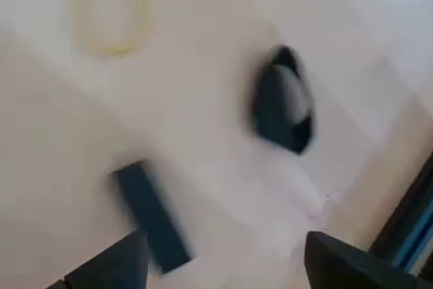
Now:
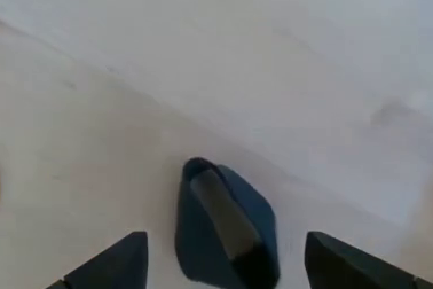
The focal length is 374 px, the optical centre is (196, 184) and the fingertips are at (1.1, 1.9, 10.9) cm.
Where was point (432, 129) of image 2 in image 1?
[402, 83]
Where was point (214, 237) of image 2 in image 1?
[280, 107]
